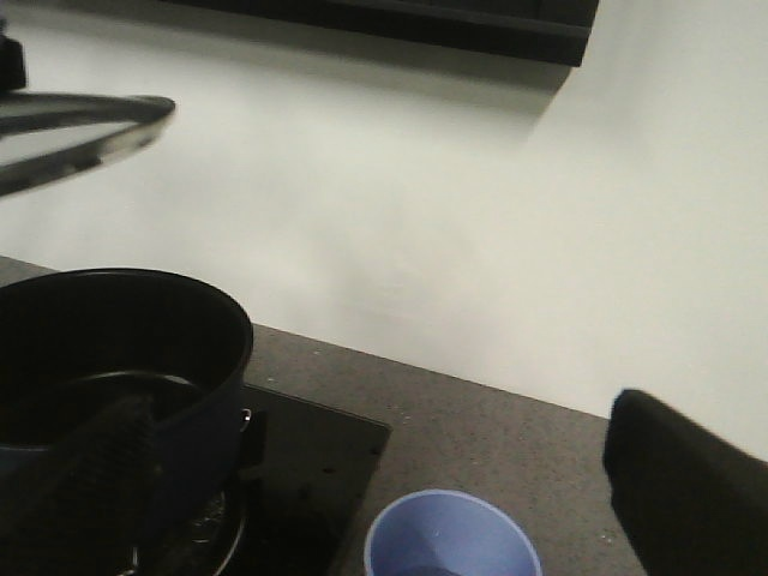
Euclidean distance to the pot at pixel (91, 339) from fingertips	0.34 m
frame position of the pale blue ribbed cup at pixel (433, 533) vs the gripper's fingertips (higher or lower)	lower
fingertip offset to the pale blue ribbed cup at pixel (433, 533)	0.03 m to the right, then 0.17 m down, then 0.15 m forward
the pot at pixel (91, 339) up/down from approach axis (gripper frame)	0.11 m down
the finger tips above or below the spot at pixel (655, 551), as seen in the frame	above
